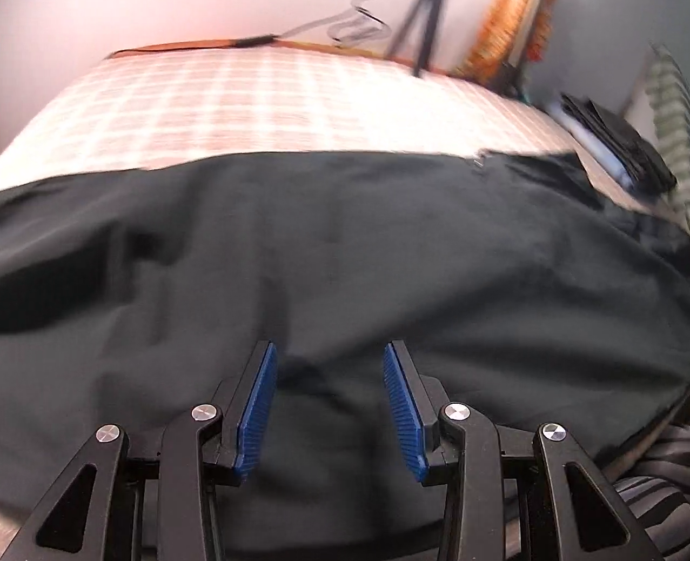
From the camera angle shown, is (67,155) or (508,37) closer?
(67,155)

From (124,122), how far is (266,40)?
0.280 m

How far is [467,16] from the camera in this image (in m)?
0.404

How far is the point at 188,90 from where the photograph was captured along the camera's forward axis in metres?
0.251

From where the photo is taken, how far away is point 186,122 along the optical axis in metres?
0.215

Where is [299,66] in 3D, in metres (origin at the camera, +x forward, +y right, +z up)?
(0.335, -0.052, 0.255)

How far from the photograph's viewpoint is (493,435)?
0.067m

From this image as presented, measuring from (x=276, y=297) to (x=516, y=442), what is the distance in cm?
10.5

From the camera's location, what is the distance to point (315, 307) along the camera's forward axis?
13.9 centimetres

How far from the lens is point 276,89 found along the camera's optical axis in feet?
0.912

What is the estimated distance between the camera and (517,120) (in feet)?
1.318

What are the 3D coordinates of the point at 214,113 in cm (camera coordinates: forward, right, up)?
(22.9, -10.5, 13.4)

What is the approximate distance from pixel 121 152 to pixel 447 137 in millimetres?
281

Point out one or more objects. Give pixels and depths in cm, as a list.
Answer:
- checked bed [240, 110]: 23.8 cm
- tripod [431, 25]: 37.7 cm

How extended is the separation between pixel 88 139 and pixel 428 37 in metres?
0.461

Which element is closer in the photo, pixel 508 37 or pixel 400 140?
pixel 400 140

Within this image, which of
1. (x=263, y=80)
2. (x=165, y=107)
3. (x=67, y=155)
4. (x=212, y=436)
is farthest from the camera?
(x=263, y=80)

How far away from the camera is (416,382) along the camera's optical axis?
9.1cm
